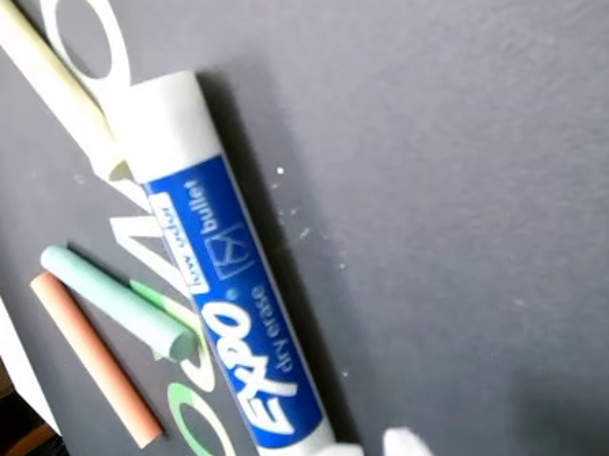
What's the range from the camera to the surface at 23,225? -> Maybe 9.9 inches.
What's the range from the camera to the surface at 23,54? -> Maybe 6.2 inches.
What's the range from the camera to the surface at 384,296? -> Maybe 4.2 inches.
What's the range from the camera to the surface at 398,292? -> Maybe 4.1 inches.
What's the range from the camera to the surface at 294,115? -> Maybe 4.0 inches.
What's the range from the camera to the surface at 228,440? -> Maybe 7.5 inches.
